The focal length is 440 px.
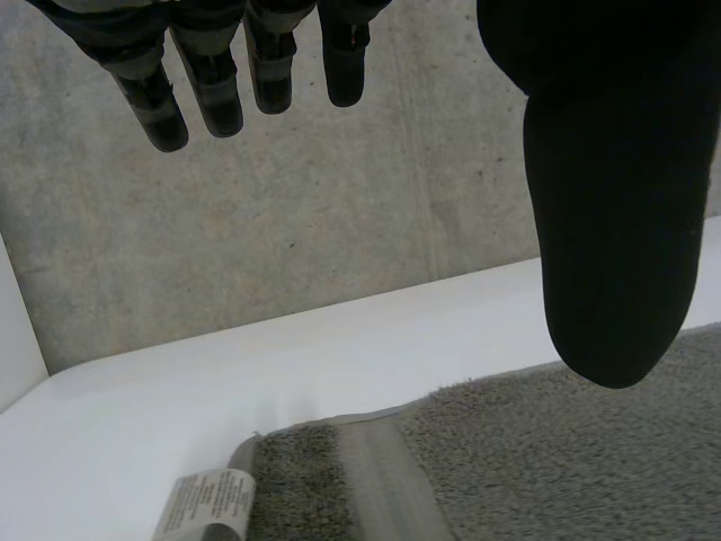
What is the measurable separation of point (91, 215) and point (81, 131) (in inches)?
4.14

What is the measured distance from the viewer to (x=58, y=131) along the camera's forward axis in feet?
1.771

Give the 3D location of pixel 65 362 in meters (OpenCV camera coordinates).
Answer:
(-0.397, 0.119, 0.589)

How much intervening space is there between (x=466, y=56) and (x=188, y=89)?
438mm

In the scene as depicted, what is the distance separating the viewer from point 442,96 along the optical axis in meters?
0.716

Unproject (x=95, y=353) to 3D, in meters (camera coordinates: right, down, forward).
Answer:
(-0.363, 0.108, 0.598)

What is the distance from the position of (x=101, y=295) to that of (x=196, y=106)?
28.3cm

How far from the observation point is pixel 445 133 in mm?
730

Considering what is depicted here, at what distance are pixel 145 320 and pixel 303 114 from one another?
0.369m

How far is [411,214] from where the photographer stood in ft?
2.405

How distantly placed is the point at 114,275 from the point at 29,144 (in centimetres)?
18.4

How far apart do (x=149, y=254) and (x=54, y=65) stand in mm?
248

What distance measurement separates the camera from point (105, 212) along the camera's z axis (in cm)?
57.3

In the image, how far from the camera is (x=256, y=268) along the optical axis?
2.152 ft

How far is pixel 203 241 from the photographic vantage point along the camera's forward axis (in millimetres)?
624

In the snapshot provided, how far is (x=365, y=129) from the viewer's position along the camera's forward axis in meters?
0.680

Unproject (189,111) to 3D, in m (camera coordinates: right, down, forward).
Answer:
(-0.228, -0.217, 0.585)

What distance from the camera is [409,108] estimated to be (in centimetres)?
69.9
